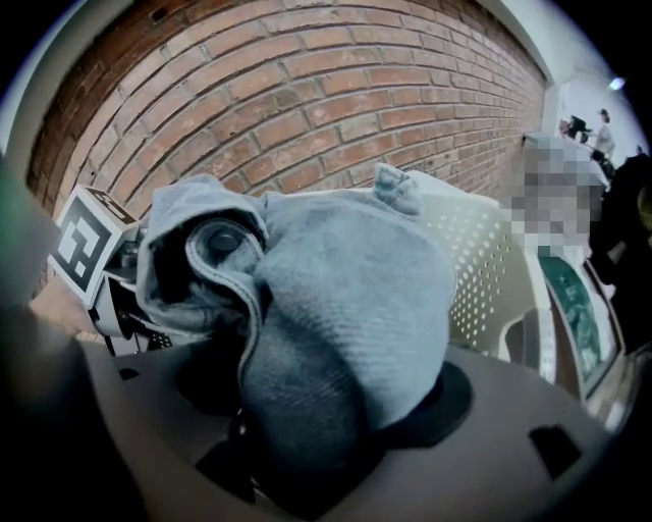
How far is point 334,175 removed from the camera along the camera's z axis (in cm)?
37.0

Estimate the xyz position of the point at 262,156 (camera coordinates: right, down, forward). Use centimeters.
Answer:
(-12.5, -22.5, 28.6)

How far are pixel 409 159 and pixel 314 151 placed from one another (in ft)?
1.02

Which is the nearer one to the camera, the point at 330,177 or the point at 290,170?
the point at 290,170

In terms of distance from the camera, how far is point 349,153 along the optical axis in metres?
0.34

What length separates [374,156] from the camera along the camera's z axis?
1.187ft

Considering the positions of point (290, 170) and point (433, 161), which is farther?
point (433, 161)

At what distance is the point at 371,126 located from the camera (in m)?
0.30

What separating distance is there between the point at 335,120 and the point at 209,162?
292 millimetres

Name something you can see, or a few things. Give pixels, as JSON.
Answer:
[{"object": "basket wall", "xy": [479, 266]}, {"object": "sweatshirt", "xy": [346, 297]}]

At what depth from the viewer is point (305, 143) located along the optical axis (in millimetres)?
296

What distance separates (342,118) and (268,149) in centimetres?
18.5

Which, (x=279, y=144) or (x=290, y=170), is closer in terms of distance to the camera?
(x=279, y=144)

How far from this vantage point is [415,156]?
15.40 inches

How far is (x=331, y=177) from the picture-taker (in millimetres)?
371

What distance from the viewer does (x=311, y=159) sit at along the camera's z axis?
12.80 inches

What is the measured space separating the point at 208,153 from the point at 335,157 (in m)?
0.29

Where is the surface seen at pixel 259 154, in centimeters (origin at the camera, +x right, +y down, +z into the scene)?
(-13.0, -22.8, 28.2)
